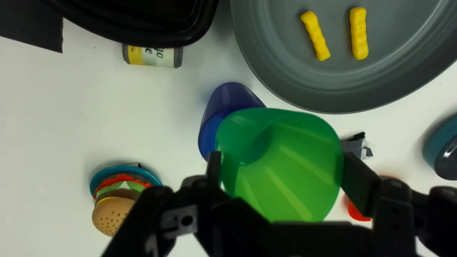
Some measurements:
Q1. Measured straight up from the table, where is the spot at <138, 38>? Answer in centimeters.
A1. 3.3cm

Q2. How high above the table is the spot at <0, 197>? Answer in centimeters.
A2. 0.0cm

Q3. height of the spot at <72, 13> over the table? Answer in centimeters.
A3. 3.4cm

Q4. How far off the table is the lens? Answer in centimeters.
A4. 27.7cm

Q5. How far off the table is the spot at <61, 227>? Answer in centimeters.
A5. 0.0cm

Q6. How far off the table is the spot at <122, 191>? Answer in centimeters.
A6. 4.1cm

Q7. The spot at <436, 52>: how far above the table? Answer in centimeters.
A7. 2.4cm

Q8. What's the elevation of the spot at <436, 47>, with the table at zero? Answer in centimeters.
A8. 2.1cm

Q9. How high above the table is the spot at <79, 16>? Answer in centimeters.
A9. 3.4cm

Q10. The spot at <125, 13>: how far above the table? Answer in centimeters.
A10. 1.8cm

